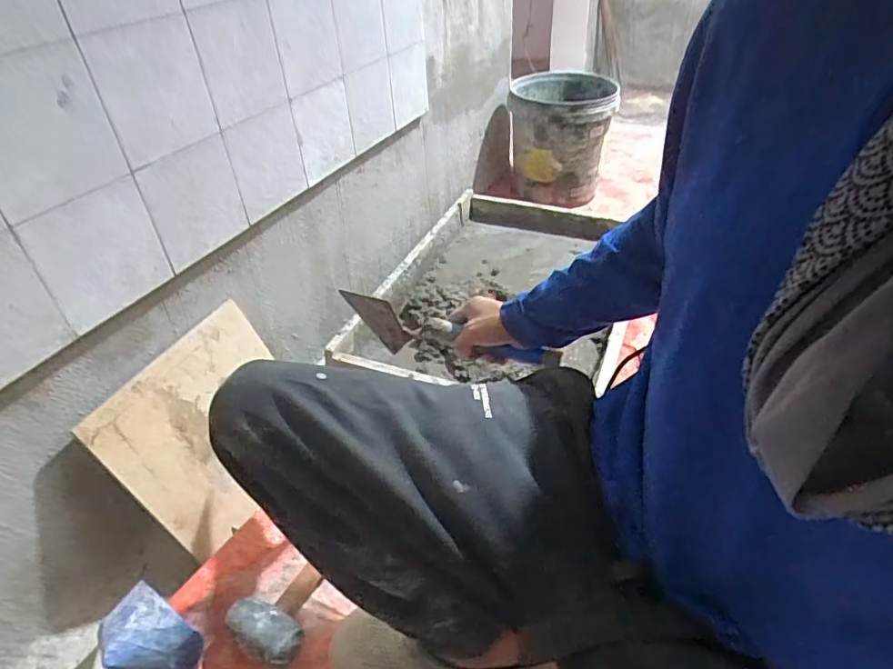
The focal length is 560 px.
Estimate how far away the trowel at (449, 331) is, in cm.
72.6
